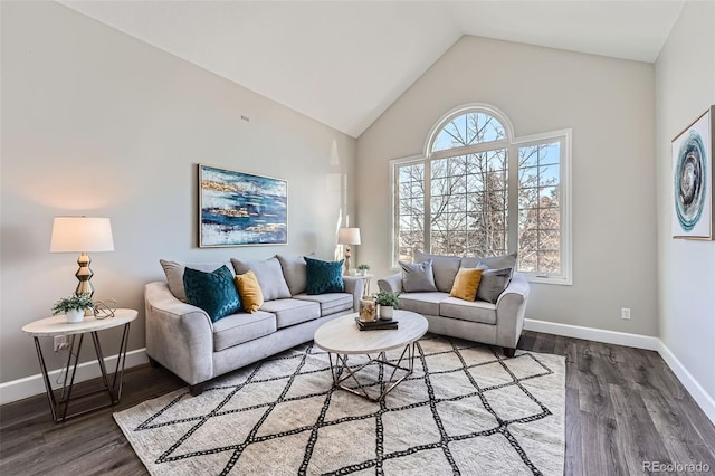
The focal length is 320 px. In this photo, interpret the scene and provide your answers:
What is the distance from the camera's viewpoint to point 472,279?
346 cm

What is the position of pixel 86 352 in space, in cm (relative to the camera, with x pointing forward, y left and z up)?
(266, 225, -95)

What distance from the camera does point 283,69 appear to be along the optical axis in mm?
3773

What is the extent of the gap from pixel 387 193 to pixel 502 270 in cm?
237

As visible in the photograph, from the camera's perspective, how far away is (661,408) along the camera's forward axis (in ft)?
7.08

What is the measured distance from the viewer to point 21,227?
2.34 m

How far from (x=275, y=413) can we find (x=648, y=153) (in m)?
4.24

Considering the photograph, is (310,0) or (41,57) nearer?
(41,57)

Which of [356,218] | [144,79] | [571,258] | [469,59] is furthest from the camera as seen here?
[356,218]

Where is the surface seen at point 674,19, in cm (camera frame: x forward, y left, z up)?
(259, -257, 177)

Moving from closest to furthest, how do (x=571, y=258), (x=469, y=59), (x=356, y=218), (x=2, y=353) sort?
(x=2, y=353), (x=571, y=258), (x=469, y=59), (x=356, y=218)

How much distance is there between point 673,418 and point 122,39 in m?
5.06

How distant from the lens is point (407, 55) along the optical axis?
4.33 meters

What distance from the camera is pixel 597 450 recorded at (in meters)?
1.75

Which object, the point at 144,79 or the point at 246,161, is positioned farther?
the point at 246,161

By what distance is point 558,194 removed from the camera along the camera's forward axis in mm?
3795

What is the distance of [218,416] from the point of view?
2.08 m

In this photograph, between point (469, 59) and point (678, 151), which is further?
point (469, 59)

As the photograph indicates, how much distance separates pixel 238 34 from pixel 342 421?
3.57 metres

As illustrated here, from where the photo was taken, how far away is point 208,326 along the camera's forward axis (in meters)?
2.38

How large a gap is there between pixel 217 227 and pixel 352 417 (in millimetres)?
2467

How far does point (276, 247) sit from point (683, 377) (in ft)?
13.5

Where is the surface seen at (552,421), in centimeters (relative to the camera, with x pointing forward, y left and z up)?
(199, -121, -115)
